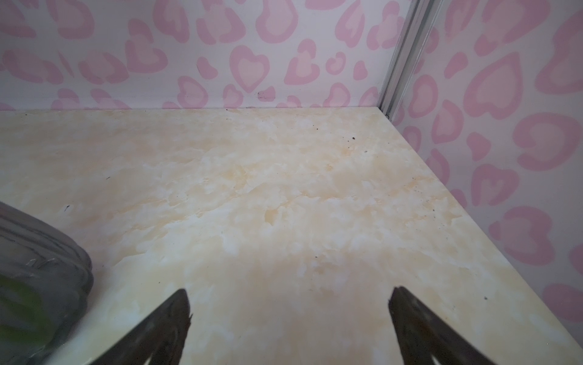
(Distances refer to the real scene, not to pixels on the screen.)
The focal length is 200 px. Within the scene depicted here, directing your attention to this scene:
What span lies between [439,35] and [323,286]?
405 millimetres

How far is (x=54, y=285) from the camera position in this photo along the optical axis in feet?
0.441

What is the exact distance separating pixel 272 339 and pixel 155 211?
0.571ft

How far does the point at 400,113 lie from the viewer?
43.0cm

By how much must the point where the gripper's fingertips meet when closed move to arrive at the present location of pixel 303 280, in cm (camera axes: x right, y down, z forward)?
(1.2, 3.2, 9.2)

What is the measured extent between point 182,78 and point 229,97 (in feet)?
0.291

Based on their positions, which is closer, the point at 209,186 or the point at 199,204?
the point at 199,204

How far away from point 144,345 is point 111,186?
254 millimetres

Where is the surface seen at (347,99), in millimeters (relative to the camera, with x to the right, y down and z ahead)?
(130, -175, 453)

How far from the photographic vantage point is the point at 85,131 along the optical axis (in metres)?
0.319

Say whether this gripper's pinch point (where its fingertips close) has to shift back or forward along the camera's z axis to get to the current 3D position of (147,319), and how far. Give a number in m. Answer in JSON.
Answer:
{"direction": "back", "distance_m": 0.021}

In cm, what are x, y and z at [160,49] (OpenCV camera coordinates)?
(-22.1, -21.4, 34.9)

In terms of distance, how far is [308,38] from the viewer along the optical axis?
0.368m

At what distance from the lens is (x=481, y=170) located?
28.2 centimetres

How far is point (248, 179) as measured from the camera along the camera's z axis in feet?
0.886

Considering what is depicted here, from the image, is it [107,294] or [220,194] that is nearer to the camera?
[107,294]

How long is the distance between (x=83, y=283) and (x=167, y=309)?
0.138 meters

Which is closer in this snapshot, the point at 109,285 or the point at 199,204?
the point at 109,285

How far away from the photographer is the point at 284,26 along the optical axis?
0.351m

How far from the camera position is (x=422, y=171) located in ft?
0.989

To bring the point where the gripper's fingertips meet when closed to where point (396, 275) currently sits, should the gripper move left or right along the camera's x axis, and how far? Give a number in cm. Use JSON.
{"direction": "right", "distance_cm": 10.2}

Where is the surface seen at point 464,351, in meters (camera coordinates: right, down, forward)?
(0.052, 0.046, 0.060)

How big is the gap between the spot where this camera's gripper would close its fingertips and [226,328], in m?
0.098

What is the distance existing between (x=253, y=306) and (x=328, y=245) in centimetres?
9.0

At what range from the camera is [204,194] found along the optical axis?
24.8 cm

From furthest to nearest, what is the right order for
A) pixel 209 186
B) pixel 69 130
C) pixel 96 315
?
pixel 69 130 > pixel 209 186 > pixel 96 315

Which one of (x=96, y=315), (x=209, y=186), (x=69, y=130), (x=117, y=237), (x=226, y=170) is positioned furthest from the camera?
(x=69, y=130)
